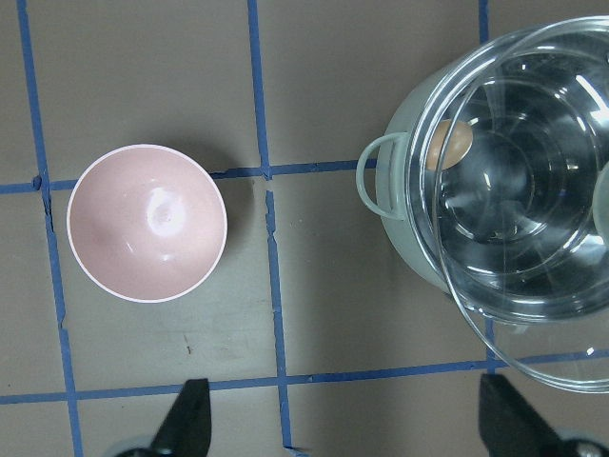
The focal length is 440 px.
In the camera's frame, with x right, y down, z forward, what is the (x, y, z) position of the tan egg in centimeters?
(14.3, -8.5, 40.7)

